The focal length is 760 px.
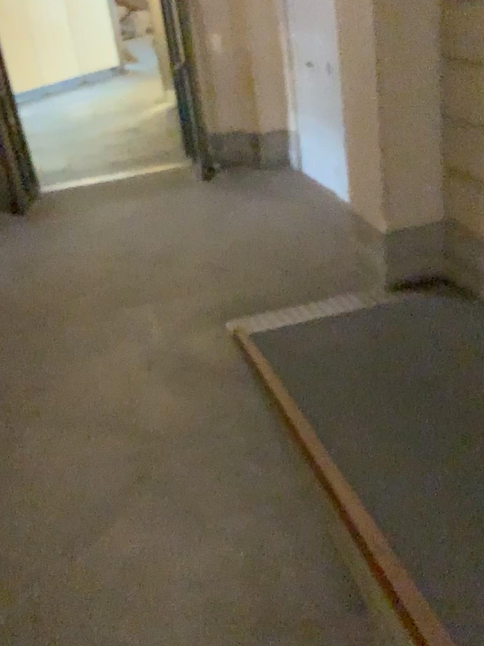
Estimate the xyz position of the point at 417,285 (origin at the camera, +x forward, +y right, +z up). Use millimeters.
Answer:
(4334, 1005, 216)

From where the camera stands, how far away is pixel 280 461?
2978mm

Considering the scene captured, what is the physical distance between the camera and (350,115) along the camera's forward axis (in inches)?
162

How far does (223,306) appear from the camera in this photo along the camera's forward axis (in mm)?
4456

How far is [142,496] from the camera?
2.91 metres

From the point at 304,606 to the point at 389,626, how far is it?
0.30 meters

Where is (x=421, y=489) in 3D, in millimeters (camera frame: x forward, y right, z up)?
(2400, 571, -531)

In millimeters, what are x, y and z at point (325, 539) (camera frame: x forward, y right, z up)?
(2528, 281, -724)

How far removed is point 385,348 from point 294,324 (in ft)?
2.12

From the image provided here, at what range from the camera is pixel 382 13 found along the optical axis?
3767 millimetres

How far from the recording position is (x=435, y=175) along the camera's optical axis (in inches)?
165

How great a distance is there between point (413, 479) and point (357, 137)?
224 centimetres

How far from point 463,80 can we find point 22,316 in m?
2.88

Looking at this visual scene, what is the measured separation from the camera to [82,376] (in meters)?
3.90

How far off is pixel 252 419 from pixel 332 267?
5.61 ft

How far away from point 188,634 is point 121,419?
53.6 inches

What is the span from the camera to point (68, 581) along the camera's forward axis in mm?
2537

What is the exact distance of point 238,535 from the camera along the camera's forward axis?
8.63 ft
